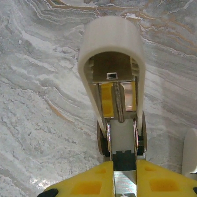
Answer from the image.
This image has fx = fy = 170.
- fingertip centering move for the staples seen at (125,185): Left: 0 millimetres / down: 9 millimetres
